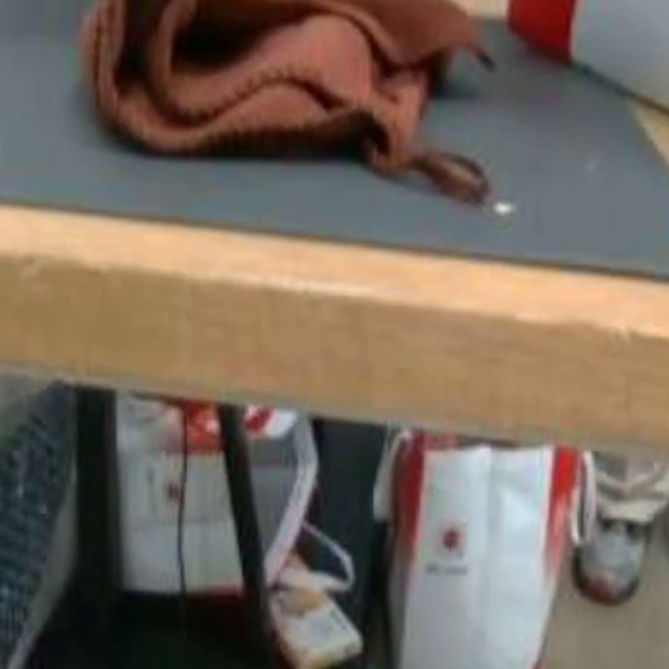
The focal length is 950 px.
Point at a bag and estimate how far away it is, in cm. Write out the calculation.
Location: (481, 512)
Endpoints: (392, 561), (561, 564)
Size in the image = √((561 - 392)² + (564 - 561)²) = 169 px
True size ≈ 24.4 cm
Distance from the camera = focal length · true size / size in the image = 950 · 24.4 / 169 = 137.2 cm
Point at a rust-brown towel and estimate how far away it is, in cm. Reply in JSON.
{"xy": [214, 49], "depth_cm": 36.2}
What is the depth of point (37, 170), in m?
0.29
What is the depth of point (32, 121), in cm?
33.3
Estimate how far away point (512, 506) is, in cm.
131.6
